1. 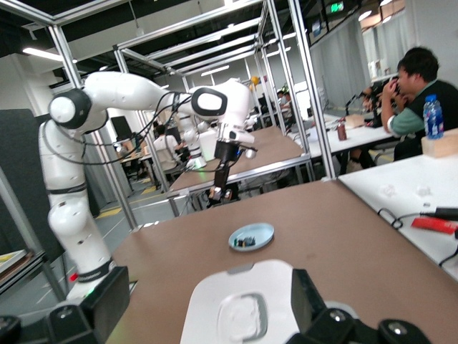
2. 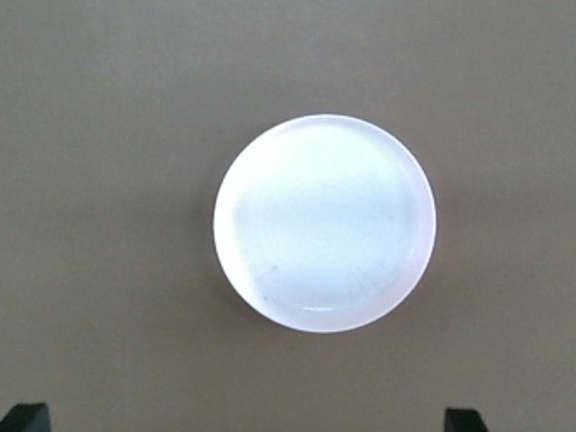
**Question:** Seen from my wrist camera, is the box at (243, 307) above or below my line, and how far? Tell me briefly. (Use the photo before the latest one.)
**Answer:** Shift 9.6 in down to line up.

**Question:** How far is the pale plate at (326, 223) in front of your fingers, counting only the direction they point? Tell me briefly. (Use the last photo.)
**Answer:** The pale plate at (326, 223): 16.1 in.

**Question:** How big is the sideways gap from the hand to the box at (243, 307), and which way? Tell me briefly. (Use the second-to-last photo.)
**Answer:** Maybe 1.5 in to the right.

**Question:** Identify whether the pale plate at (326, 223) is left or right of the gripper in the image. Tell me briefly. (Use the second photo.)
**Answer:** Right, as far as I can tell.

